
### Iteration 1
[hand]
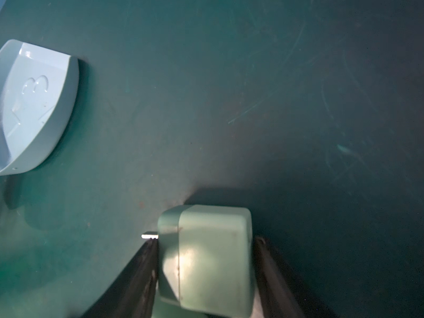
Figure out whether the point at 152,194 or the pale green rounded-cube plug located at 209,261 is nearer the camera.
The pale green rounded-cube plug located at 209,261, it seems.
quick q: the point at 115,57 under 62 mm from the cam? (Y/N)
N
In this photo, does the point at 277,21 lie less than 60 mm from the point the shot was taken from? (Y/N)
N

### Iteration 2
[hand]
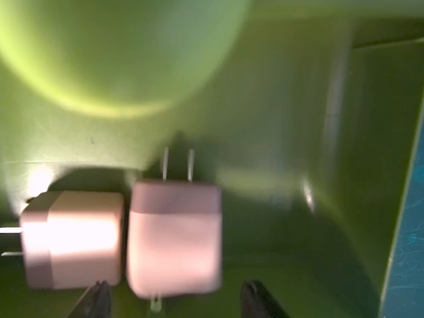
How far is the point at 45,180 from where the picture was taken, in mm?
The depth is 141 mm.
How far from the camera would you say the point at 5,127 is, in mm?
I'd estimate 127 mm.
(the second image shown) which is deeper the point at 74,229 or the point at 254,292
Farther: the point at 74,229
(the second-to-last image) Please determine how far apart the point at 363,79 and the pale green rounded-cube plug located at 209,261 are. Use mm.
About 111 mm.
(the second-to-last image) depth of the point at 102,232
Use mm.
136 mm from the camera.
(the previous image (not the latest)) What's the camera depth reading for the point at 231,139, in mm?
It's about 110 mm away.
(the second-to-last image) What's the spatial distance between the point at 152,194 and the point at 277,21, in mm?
About 130 mm apart.
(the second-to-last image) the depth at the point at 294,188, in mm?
The depth is 98 mm.
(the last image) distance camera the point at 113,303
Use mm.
It's about 125 mm away.
